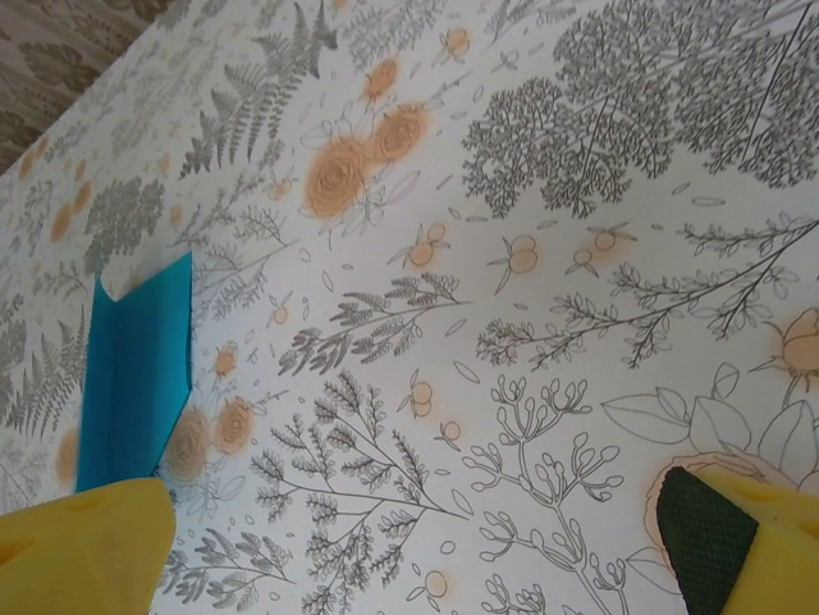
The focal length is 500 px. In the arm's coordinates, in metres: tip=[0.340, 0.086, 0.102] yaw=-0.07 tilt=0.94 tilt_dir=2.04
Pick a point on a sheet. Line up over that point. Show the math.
Sheet: pixel (499, 237)
Spot straight below the gripper: (573, 486)
Error right in the image ≈ -0.018 m
Error up in the image ≈ 0.094 m
Image right, in the arm's axes = (cos(yaw), sin(yaw)) = (cos(-0.07), sin(-0.07)) = (0.998, -0.070)
Image up, in the arm's axes = (-sin(yaw), cos(yaw)) = (0.070, 0.998)
Move = error right * image right + error up * image up = -0.018 * (0.998, -0.070) + 0.094 * (0.070, 0.998) = (-0.011, 0.095) m
Target = tip + move = (0.340, 0.086) + (-0.011, 0.095) = (0.329, 0.181) m
Distance to move = sqrt((-0.011)^2 + 0.095^2) = 0.096 m
Already lined up (within 0.02 m)? 0.096 >= 0.02, so no
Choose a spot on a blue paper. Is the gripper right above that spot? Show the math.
Blue paper: pixel (137, 372)
Spot straight below the gripper: (573, 486)
Error right in the image ≈ -0.280 m
Error up in the image ≈ 0.072 m
Image right, in the arm's axes = (cos(yaw), sin(yaw)) = (cos(-0.07), sin(-0.07)) = (0.998, -0.070)
Image up, in the arm's axes = (-sin(yaw), cos(yaw)) = (0.070, 0.998)
Move = error right * image right + error up * image up = -0.280 * (0.998, -0.070) + 0.072 * (0.070, 0.998) = (-0.274, 0.091) m
Target = tip + move = (0.340, 0.086) + (-0.274, 0.091) = (0.066, 0.177) m
Distance to move = sqrt((-0.274)^2 + 0.091^2) = 0.289 m
Lined up (within 0.02 m)? 0.289 >= 0.02, so no
